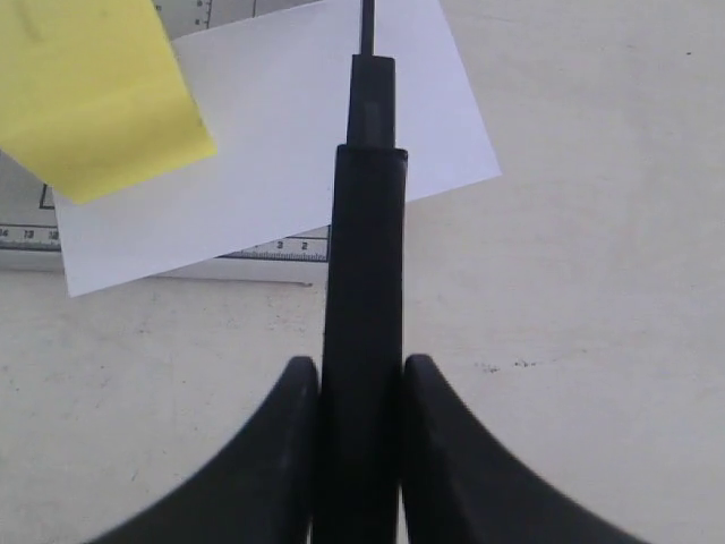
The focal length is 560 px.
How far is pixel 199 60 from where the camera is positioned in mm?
248

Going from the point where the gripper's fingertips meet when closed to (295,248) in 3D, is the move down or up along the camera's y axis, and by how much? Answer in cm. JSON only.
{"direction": "up", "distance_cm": 3.2}

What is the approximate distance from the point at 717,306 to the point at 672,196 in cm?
5.6

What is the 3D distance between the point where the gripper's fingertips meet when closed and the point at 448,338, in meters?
0.142

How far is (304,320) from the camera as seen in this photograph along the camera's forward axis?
0.257 meters

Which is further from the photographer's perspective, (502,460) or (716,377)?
(716,377)

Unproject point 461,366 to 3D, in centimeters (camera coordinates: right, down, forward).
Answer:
(4.6, 5.3, 25.2)

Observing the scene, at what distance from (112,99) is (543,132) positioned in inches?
7.92

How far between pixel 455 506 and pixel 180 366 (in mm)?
208

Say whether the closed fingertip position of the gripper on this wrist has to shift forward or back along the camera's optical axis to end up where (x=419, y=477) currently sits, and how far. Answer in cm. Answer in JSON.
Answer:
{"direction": "back", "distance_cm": 4.6}

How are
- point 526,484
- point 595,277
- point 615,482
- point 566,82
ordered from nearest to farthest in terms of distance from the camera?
point 526,484, point 615,482, point 595,277, point 566,82

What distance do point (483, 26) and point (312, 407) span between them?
0.263 metres

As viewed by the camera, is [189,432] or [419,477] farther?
[189,432]

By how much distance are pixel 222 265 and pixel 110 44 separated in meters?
0.092

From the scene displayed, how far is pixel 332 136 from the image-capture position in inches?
9.45

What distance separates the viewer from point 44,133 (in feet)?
0.593

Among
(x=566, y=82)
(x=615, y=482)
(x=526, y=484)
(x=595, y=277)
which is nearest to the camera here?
(x=526, y=484)

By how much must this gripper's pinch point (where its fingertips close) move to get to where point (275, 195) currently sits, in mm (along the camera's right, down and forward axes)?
(-35, -54, 113)

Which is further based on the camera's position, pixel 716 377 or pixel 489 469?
pixel 716 377

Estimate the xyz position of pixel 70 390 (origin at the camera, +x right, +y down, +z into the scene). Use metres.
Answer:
(-0.127, 0.063, 0.248)

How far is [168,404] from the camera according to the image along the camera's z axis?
0.247m

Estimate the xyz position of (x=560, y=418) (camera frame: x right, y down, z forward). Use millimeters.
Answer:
(88, 75, 246)

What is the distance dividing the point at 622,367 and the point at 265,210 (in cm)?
17.3

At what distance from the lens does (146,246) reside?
0.226 metres

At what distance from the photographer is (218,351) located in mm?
253

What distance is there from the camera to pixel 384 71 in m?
0.139

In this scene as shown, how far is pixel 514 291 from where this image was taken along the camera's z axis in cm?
26.2
